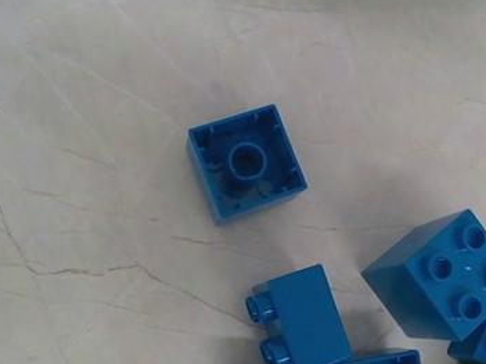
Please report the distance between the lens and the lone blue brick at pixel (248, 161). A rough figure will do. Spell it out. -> nineteen centimetres
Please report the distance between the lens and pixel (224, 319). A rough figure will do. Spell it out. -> nineteen centimetres
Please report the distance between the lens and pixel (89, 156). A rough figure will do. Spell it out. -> twenty centimetres
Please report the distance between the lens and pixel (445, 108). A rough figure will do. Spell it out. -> twenty-three centimetres
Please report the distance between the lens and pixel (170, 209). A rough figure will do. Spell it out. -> twenty centimetres
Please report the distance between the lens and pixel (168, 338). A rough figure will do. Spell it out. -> nineteen centimetres
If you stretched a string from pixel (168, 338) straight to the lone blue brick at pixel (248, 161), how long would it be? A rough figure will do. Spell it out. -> seven centimetres
